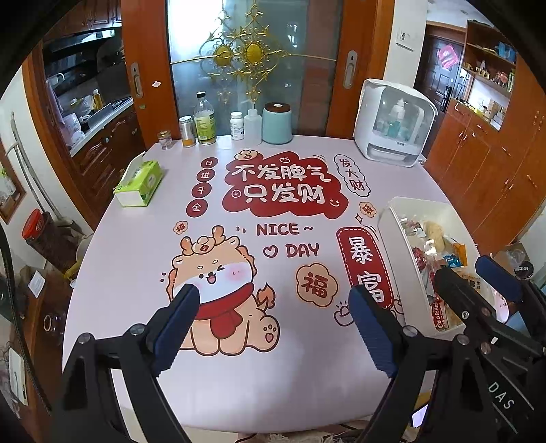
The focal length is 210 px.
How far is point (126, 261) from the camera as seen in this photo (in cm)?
38.0

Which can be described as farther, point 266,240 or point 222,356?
point 266,240

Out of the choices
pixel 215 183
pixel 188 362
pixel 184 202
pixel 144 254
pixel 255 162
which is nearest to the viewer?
pixel 188 362

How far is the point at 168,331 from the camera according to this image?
0.073 m

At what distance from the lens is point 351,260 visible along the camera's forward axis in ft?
1.336

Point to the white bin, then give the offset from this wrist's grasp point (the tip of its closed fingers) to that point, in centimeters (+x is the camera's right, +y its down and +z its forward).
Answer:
(398, 259), offset (25.5, 2.2, 23.5)

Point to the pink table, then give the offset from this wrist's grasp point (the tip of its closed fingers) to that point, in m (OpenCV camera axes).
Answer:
(143, 245), offset (-0.287, -0.002, 0.279)

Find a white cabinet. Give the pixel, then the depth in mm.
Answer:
(394,126), 562 mm

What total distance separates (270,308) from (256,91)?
27.45 inches

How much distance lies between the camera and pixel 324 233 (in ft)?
1.473

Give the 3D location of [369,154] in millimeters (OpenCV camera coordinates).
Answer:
(345, -268, 646)

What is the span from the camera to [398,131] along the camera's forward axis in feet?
1.863

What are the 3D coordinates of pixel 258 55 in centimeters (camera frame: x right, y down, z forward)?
(-4.3, -59.2, 52.0)

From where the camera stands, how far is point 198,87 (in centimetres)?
59.9

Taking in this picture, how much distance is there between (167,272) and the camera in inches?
14.70

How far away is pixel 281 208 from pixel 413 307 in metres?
0.360

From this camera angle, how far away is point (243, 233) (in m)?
0.441

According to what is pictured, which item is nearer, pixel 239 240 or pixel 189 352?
pixel 189 352

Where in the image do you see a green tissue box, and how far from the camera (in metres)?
[138, 184], 0.445 metres

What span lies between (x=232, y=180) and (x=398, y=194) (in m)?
0.496

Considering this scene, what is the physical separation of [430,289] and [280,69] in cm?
78.6

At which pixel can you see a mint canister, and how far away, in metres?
(277, 123), 0.623 metres
